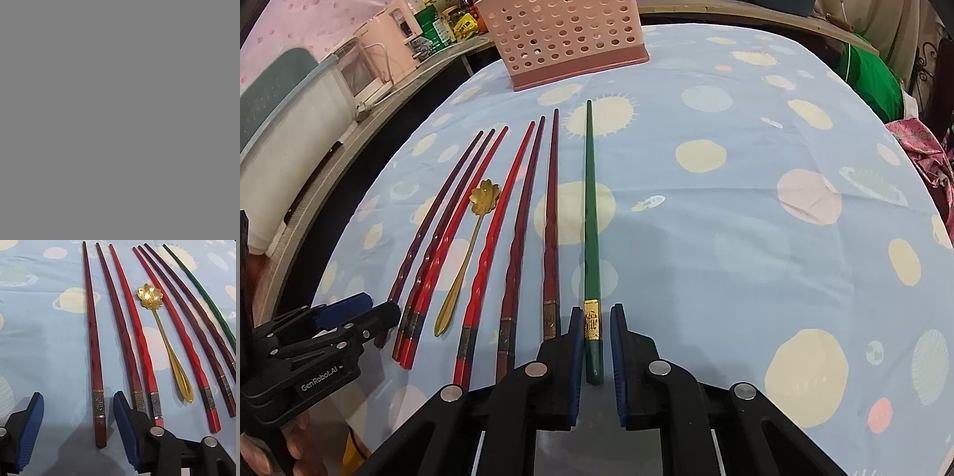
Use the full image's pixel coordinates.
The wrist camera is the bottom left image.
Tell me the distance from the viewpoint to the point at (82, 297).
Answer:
roughly 6.7 inches
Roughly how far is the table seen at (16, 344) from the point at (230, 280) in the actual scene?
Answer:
roughly 12.6 inches
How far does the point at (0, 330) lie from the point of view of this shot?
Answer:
roughly 5.4 inches
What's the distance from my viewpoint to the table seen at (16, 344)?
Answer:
roughly 5.3 inches
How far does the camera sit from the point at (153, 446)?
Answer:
roughly 3.0 inches
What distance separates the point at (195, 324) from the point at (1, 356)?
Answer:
roughly 7.2 inches
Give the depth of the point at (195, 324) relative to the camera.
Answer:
roughly 7.1 inches
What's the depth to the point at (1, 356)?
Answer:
roughly 5.0 inches
